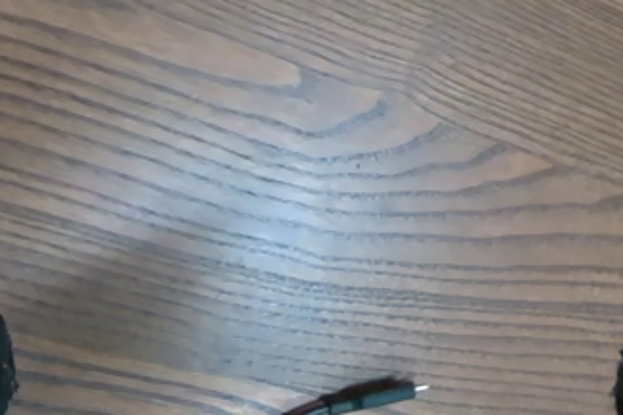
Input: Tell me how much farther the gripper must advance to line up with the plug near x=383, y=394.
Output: 4.1 in
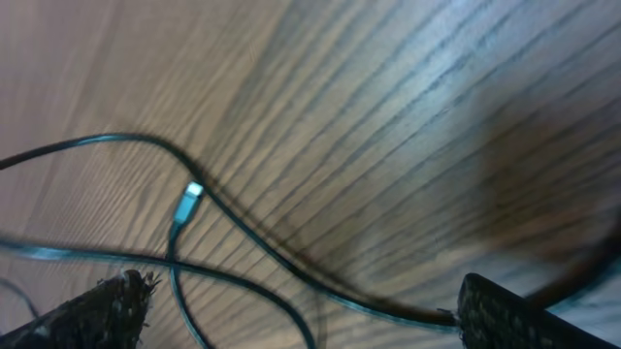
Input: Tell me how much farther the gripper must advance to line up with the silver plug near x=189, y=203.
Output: 3.5 in
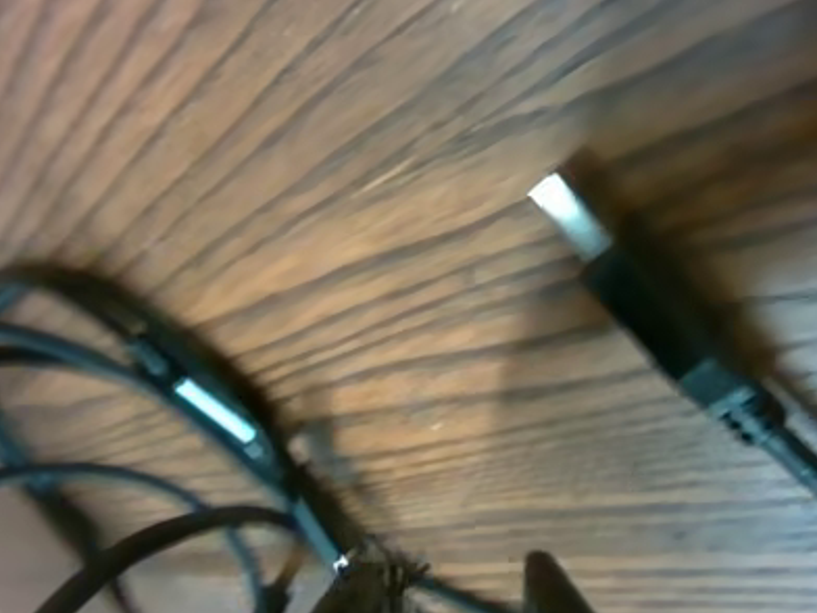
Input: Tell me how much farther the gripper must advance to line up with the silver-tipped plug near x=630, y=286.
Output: 0.7 in
